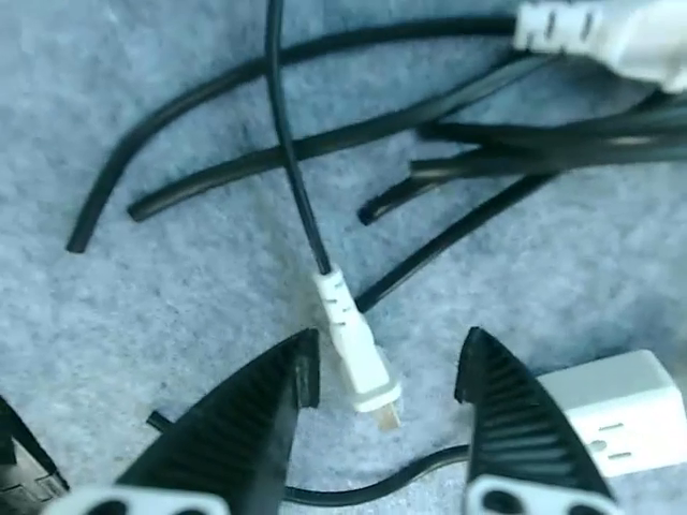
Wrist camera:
Comparing the loose white two-prong plug @ [354, 344] and the spot at [304, 483], the more distant object is the spot at [304, 483].
The white outlet socket @ [612, 414] is at a depth of 14 cm.
A string stretched from the loose white two-prong plug @ [354, 344] to the spot at [99, 479] would measure 11 cm.
The spot at [30, 259] is more remote from the camera than the spot at [233, 74] by 2 cm.
The camera sees the spot at [436, 263] at a depth of 14 cm.
Measured point to point, the spot at [30, 259] and the white outlet socket @ [612, 414] are 18 cm apart.
